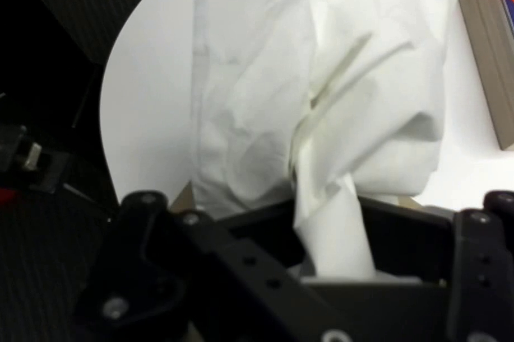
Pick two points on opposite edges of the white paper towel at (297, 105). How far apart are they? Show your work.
Physical span ≈ 8.0 cm
Endpoints: (192, 102), (442, 110)
Apparent span = √((442 - 192)² + (110 - 102)²) = 250 px
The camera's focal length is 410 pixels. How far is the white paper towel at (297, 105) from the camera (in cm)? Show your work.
Depth = focal length × physical span / apparent span = 410 × 8.0 / 250 = 13.1 cm
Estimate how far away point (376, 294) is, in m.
0.089
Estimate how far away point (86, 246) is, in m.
1.084
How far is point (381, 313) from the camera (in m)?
0.084
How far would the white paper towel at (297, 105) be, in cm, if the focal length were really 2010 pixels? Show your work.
Depth = focal length × physical span / apparent span = 2010 × 8.0 / 250 = 64.3 cm
